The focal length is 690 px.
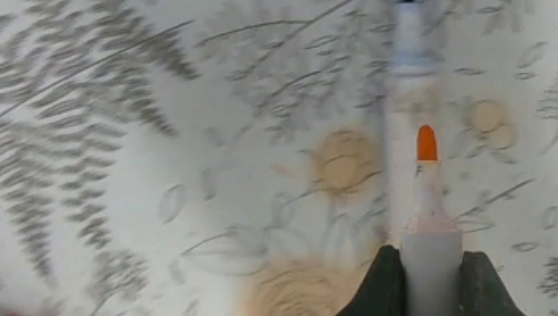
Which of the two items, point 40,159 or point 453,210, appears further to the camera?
point 40,159

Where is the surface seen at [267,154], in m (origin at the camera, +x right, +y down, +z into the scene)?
(-0.002, -0.001, 0.214)

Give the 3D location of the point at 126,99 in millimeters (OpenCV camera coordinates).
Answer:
(-43, -17, 220)

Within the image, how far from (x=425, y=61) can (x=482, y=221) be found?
0.171 ft

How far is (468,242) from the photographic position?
205 mm

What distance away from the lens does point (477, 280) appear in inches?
4.58

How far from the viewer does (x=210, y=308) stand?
0.232 m

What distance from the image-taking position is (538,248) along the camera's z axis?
201mm

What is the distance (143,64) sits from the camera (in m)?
0.215

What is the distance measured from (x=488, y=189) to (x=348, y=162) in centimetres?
4.3

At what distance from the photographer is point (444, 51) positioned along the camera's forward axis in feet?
0.634

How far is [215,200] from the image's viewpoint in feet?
0.726

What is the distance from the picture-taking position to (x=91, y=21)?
0.708 ft

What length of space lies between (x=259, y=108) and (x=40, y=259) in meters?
0.089

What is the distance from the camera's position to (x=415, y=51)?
7.67 inches

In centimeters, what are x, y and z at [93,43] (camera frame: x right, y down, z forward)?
(-5.2, -3.3, 21.8)

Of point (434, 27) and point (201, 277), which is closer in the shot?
point (434, 27)

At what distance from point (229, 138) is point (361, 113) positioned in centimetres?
4.1

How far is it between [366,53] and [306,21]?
0.063 feet

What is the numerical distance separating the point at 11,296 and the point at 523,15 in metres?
0.186
